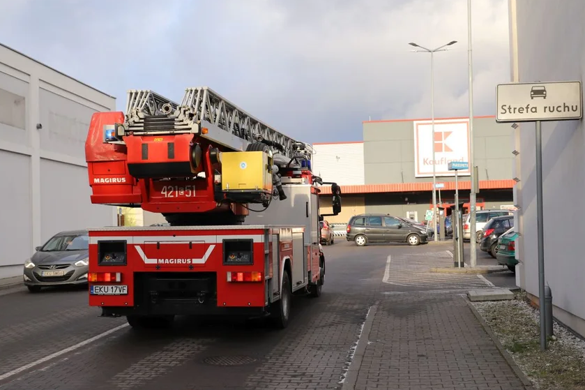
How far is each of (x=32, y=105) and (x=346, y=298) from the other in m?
13.6

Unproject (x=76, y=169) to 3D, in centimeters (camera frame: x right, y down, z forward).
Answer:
(-836, -100, 2430)

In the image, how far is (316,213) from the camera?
1297 cm

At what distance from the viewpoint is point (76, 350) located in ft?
27.5

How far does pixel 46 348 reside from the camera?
858 cm

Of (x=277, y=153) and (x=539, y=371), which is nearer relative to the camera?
(x=539, y=371)

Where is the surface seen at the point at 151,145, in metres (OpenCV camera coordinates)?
(-1.88, -0.66, 8.41)

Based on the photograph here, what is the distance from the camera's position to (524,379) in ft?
20.6

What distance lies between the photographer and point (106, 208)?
2678cm

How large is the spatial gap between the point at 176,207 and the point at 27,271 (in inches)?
337

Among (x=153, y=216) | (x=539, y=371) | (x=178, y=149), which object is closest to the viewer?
(x=539, y=371)

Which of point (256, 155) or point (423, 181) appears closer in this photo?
point (256, 155)

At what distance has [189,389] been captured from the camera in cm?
633

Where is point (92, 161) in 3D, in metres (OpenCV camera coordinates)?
(-2.87, -0.48, 9.02)

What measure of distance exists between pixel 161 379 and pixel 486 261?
17685 millimetres

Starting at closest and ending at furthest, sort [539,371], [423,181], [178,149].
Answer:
[539,371]
[178,149]
[423,181]

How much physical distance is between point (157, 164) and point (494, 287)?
939cm

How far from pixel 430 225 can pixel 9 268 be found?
97.4 ft

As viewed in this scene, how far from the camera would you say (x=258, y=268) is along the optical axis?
26.7ft

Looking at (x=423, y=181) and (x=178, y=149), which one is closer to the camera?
(x=178, y=149)

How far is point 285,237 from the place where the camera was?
374 inches

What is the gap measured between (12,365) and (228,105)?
4974mm

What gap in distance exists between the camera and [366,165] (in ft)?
179
